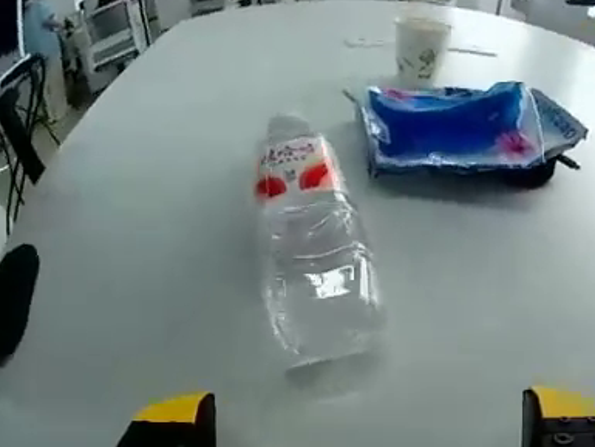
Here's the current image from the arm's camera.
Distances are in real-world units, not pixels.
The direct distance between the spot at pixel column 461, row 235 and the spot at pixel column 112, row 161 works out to 34.7 centimetres.
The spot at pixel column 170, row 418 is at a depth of 8.7 centimetres.
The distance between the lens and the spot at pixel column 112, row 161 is 31.5 centimetres.
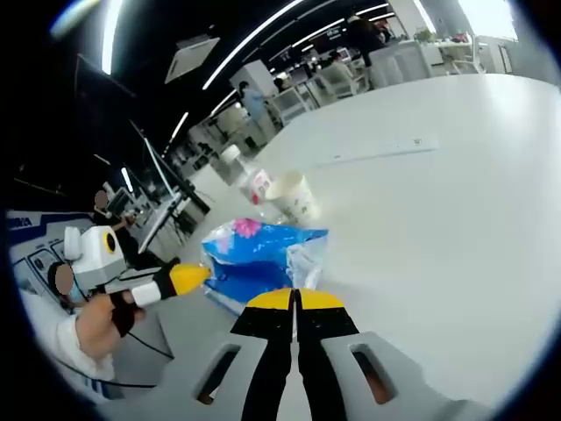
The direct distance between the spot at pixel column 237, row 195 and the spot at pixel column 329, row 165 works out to 35.4 centimetres.
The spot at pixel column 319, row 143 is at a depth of 56.9 centimetres.
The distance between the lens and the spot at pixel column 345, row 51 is 222.5 centimetres.
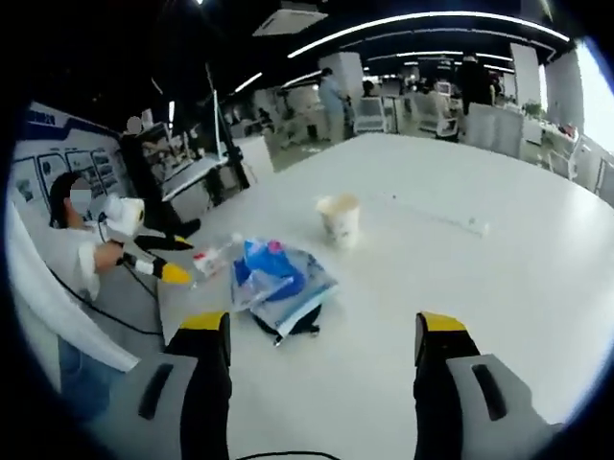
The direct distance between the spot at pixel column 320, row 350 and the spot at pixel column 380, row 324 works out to 8.4 centimetres.
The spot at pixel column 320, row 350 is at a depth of 22.4 centimetres.
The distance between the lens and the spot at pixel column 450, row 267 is 26.9 centimetres.
